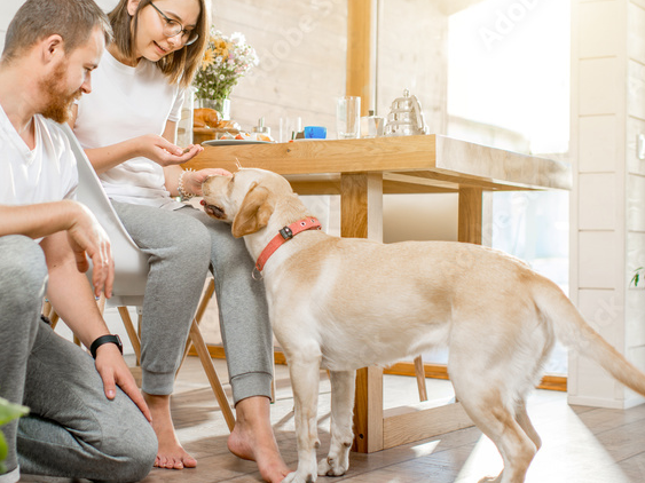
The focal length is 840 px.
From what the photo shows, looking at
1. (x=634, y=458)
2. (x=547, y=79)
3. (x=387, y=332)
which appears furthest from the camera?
(x=547, y=79)

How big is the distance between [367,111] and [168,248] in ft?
7.48

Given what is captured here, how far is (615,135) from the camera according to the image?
138 inches

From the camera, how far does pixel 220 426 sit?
2734mm

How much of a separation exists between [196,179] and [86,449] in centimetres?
79

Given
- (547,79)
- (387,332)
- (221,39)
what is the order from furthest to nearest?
1. (547,79)
2. (221,39)
3. (387,332)

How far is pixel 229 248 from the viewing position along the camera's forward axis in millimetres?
2218

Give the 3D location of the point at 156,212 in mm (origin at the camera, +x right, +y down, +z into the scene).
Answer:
(-437, -77, 2193)

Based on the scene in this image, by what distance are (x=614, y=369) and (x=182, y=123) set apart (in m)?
1.59

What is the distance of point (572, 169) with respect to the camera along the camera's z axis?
360cm

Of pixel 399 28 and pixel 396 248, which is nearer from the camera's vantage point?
pixel 396 248

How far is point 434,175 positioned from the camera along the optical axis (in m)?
2.49

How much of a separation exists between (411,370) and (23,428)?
2.61m

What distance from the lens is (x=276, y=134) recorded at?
15.0 ft

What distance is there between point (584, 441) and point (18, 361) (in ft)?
6.04

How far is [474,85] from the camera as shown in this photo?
4.16 metres

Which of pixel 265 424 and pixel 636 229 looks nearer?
pixel 265 424

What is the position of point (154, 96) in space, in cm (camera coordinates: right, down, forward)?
(-49, -43, 243)

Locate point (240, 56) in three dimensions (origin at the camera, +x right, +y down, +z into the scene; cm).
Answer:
(-32, -73, 327)

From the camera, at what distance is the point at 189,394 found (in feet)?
11.2

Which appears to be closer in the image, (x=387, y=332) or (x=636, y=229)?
(x=387, y=332)

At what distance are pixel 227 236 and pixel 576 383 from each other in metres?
1.94

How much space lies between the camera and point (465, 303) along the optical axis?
6.04ft
